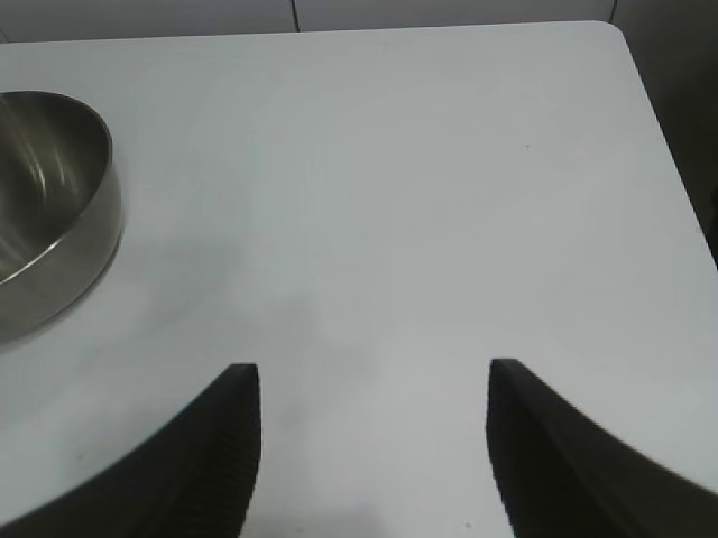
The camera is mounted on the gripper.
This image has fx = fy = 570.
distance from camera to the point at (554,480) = 9 centimeters
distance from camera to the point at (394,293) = 39 centimeters
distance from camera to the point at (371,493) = 30 centimeters
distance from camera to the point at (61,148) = 44 centimeters
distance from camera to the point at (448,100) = 53 centimeters
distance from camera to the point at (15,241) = 43 centimeters
